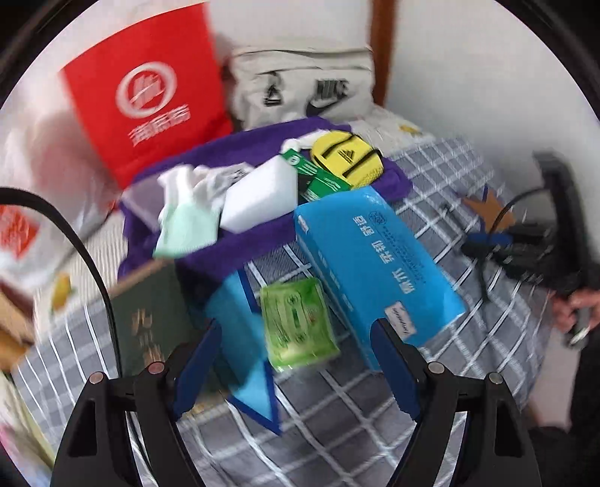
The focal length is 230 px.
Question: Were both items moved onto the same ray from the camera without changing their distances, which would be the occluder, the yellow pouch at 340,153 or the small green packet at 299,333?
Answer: The small green packet

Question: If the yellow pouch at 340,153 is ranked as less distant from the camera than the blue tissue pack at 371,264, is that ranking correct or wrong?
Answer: Wrong

